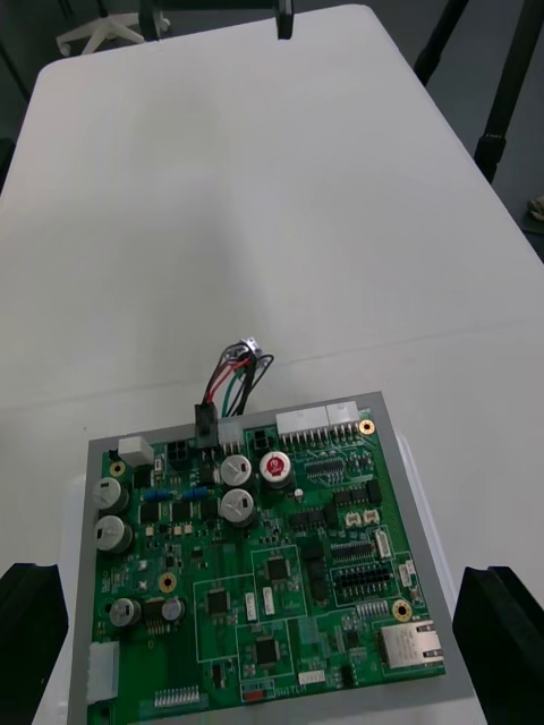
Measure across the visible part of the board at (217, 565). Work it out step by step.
True size ≈ 17.5 cm
Endpoints: (95, 584), (406, 536)
Size in the image = sqrt((406 - 95)^2 + (584 - 536)^2) = 315 px
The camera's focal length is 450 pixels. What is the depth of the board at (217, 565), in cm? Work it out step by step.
Depth = focal length * true size / size in the image = 450 * 17.5 / 315 = 25.0 cm
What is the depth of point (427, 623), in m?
0.213
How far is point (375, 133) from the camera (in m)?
0.688
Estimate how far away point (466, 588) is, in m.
0.095
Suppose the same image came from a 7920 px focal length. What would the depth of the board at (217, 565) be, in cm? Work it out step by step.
Depth = focal length * true size / size in the image = 7920 * 17.5 / 315 = 440.0 cm
